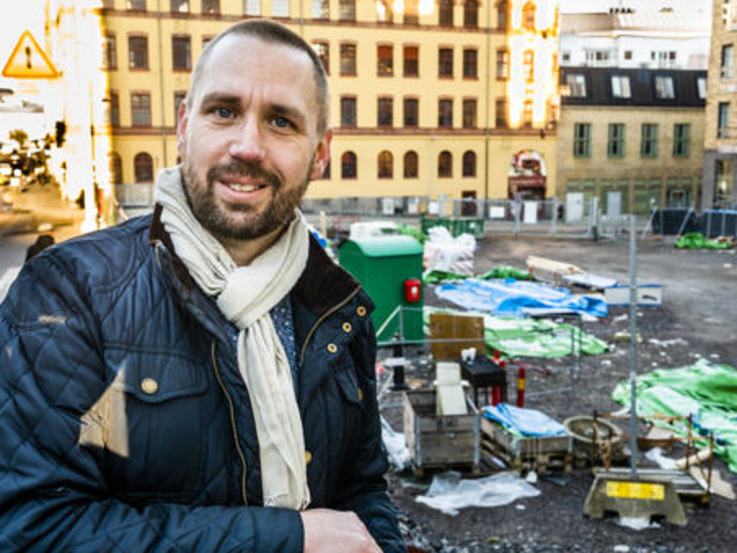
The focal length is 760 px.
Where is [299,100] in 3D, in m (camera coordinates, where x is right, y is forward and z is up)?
(-0.20, 2.19, 0.50)

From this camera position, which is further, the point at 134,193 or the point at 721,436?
the point at 134,193

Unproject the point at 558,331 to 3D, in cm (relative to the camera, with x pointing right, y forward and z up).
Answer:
(417, 1664, -122)

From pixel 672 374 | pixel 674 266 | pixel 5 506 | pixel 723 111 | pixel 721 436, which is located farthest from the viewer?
pixel 723 111

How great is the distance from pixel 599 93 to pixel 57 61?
35.1 meters

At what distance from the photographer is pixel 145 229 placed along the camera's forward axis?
217cm

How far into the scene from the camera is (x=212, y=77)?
7.00ft

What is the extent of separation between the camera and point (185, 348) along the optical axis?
76.6 inches

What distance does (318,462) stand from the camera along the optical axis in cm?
213

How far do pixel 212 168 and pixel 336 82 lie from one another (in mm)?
47785

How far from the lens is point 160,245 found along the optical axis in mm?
2027

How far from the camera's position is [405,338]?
1531 cm

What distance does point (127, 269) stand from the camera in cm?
199

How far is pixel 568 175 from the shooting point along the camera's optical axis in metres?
52.8

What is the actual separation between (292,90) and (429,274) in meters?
22.1

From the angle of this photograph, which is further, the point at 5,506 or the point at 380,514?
the point at 380,514

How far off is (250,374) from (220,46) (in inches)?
36.2

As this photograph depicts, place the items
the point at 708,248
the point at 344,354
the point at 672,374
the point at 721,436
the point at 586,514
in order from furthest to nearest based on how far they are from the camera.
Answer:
the point at 708,248
the point at 672,374
the point at 721,436
the point at 586,514
the point at 344,354

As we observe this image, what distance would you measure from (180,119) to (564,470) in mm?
8067

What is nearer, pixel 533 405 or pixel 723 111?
pixel 533 405

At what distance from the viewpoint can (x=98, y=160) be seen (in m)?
44.3

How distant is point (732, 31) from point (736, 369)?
3254 cm

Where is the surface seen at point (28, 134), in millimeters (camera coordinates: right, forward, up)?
(-29787, 67904, 12435)
